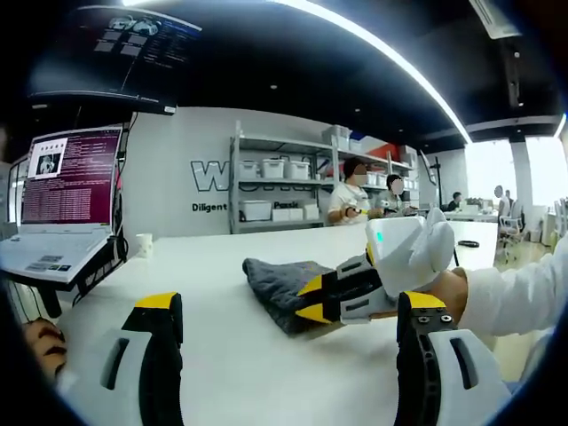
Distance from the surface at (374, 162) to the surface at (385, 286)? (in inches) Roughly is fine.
about 161 inches
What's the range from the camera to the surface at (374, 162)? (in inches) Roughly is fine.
about 144 inches
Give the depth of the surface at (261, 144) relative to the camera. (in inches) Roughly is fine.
about 102 inches
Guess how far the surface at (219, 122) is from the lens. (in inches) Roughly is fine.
about 105 inches
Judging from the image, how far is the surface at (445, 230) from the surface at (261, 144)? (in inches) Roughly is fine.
about 107 inches
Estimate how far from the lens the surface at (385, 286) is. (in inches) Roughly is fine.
about 5 inches
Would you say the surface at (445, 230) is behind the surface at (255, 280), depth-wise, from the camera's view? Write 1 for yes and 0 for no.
0
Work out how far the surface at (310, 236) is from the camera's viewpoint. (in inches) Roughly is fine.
about 41 inches
